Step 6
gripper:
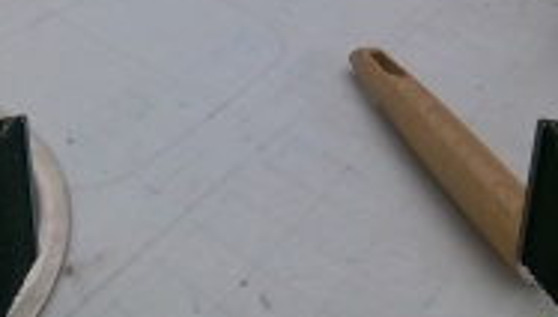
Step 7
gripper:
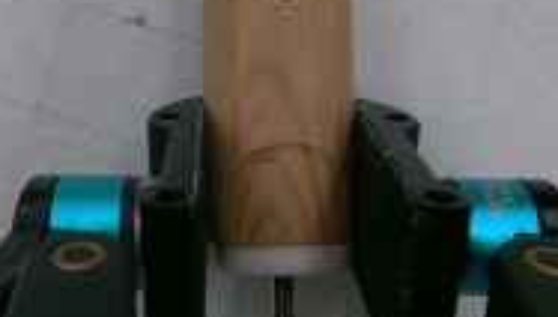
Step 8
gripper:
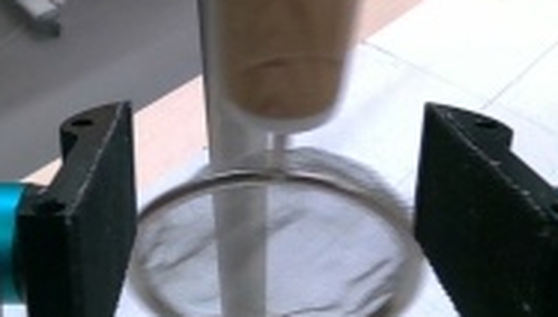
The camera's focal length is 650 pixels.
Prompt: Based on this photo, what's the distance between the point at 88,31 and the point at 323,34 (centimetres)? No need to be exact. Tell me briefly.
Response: 177 centimetres

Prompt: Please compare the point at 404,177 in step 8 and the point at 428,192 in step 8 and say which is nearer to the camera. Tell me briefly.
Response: Going with the point at 428,192 in step 8.

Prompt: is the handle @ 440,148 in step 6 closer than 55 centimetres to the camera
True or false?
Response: True.

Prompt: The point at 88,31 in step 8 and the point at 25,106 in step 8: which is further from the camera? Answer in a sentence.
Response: It's the point at 88,31 in step 8.

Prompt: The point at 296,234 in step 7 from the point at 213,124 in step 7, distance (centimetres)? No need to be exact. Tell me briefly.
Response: About 2 centimetres.

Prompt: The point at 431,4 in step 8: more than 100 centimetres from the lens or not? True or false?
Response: False.

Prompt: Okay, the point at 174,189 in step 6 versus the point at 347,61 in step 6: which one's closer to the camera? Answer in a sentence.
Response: The point at 174,189 in step 6 sits closer.

